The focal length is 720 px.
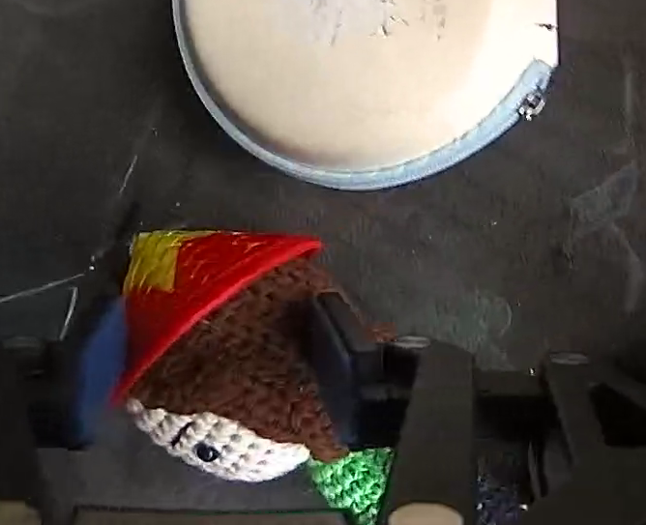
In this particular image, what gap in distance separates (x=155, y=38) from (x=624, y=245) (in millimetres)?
158

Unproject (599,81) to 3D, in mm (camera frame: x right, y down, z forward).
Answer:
(77, -47, 184)

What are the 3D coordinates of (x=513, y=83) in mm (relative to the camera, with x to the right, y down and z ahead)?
(45, -40, 161)

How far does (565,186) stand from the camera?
19.3 cm

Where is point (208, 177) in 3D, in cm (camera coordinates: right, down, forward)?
(-3.6, -2.7, 22.7)

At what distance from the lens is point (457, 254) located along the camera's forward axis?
0.679 ft

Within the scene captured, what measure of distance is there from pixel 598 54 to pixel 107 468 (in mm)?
224

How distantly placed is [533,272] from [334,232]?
6.1cm

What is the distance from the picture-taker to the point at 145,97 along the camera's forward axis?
8.99 inches

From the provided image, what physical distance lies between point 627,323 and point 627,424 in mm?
121

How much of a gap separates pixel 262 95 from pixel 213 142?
4.6cm

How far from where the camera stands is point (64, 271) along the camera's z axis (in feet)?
0.821

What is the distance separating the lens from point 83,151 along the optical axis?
22.6 cm

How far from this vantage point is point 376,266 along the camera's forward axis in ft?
0.707

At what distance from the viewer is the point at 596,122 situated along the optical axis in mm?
187

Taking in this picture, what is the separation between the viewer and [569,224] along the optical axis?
195 mm

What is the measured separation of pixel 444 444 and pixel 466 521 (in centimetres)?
1.4

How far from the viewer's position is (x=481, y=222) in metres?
0.203
